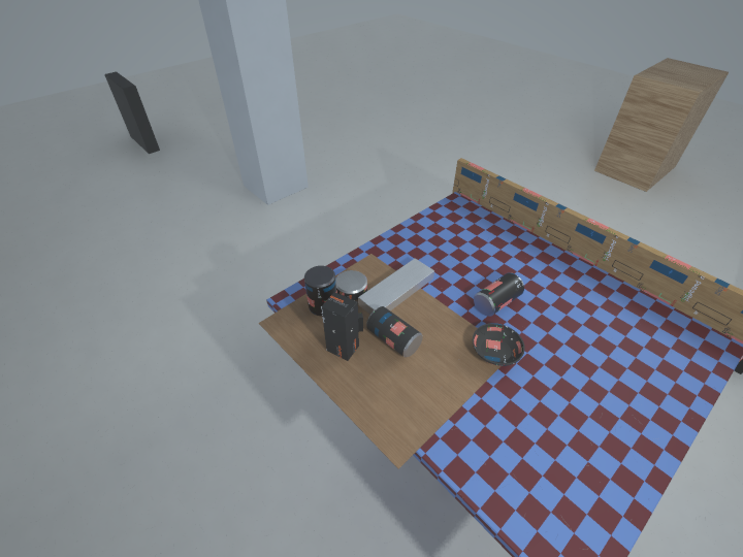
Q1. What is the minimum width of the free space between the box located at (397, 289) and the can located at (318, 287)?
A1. 2.1 inches

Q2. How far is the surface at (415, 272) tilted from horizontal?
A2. 0°

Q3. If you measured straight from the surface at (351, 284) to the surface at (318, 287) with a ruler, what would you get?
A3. 5.1 inches

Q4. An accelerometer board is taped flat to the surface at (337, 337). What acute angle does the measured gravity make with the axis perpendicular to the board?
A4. 90°

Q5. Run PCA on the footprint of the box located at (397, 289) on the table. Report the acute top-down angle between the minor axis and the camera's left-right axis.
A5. 46°

